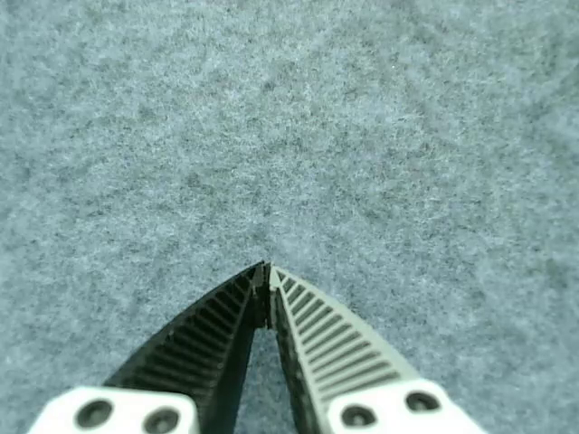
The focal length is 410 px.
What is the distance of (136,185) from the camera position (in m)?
0.133

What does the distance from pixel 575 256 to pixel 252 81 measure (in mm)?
122

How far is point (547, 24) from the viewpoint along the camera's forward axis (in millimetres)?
140

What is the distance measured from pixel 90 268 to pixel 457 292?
0.119m

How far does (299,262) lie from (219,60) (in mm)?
72

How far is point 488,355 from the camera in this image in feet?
0.435

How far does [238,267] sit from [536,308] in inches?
3.86

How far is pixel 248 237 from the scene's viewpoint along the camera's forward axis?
133mm

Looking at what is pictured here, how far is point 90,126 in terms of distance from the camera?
13.4 centimetres

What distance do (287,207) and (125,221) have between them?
5.3cm

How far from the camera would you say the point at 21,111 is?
134 millimetres

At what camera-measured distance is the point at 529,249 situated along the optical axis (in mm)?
135

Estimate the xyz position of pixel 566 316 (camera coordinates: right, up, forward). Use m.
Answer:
(0.091, -0.032, 0.134)

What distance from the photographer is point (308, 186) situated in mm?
135

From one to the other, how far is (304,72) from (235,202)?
49mm

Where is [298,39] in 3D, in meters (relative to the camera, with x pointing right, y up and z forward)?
(0.003, 0.060, 0.138)

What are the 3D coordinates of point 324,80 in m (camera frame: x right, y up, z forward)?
(0.012, 0.046, 0.137)

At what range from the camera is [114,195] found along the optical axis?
133 millimetres
